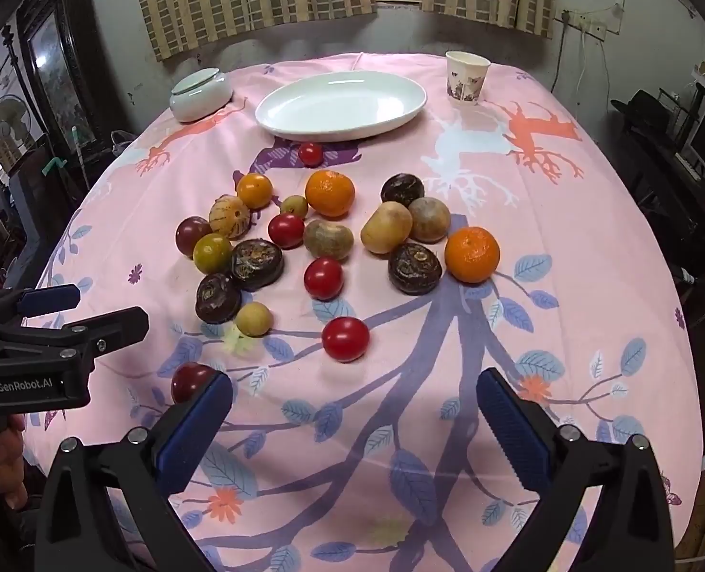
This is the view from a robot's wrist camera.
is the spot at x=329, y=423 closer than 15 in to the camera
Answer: Yes.
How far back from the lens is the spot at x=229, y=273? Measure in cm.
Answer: About 23.5 cm.
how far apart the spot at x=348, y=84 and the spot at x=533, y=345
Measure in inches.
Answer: About 19.4 in.
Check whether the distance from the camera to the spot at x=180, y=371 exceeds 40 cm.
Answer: No.
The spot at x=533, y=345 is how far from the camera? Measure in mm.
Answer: About 193 mm.
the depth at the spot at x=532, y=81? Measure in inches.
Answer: About 17.5 in.
